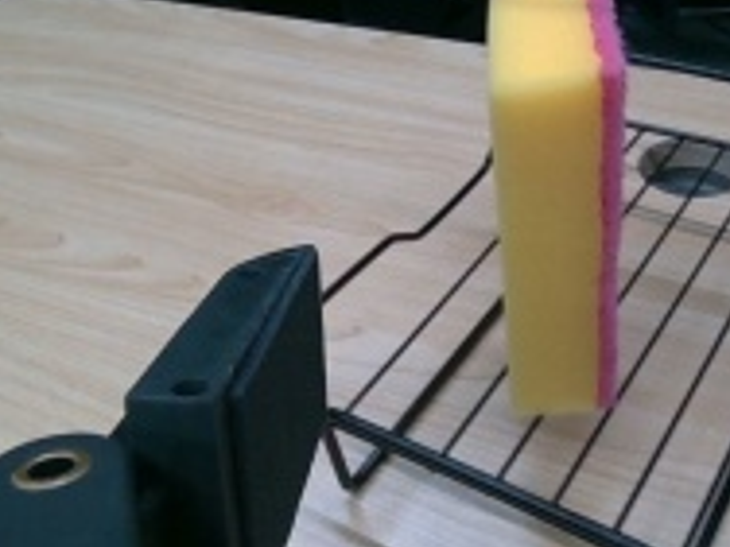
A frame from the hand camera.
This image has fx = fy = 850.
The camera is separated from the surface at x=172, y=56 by 56.0 centimeters.
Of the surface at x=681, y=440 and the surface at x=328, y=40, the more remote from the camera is the surface at x=328, y=40.
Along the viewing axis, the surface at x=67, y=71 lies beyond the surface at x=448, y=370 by 25.8 centimeters.
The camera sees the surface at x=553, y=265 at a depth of 20.4 centimeters.
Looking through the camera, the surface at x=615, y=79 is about 17.2 centimeters away.
